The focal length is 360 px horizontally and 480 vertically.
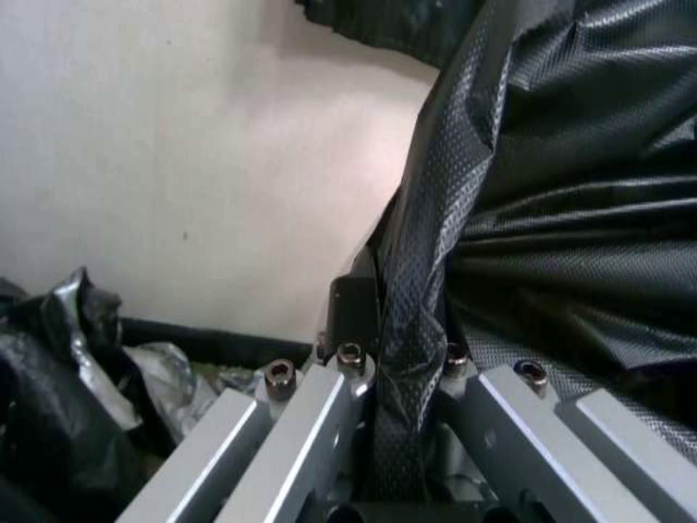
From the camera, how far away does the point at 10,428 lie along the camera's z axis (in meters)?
0.265

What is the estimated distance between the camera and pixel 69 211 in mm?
363

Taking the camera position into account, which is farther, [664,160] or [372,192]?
[372,192]

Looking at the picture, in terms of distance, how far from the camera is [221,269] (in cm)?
43.2

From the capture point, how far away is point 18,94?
30.1cm

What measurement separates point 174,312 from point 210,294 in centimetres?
5.4

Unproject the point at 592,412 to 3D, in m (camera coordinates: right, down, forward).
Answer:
(0.055, 0.025, 0.080)

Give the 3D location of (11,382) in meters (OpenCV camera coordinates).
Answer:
(-0.259, 0.068, 0.267)

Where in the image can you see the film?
(406, 377)

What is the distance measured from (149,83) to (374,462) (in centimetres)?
32.6

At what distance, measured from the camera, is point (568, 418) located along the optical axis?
0.084 m

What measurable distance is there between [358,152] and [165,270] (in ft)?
0.825

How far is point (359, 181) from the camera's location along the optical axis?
398mm

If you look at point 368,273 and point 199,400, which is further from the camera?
point 199,400

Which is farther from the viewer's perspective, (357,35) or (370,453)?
(357,35)

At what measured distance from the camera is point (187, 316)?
46.3 cm

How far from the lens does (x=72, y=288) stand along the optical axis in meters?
0.302

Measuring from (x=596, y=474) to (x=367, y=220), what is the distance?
369 millimetres
